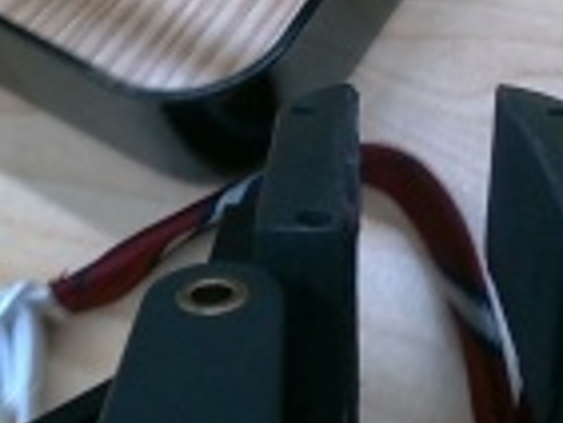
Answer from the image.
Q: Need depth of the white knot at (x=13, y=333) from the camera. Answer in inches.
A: Roughly 5.6 inches.
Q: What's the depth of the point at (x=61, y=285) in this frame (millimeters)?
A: Roughly 143 millimeters.
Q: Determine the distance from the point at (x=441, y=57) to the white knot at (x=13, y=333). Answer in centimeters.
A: 8.6 centimeters or so.
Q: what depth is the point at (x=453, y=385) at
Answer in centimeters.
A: It's 13.2 centimeters away.
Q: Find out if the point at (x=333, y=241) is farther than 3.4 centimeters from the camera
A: yes
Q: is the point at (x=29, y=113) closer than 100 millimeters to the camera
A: no
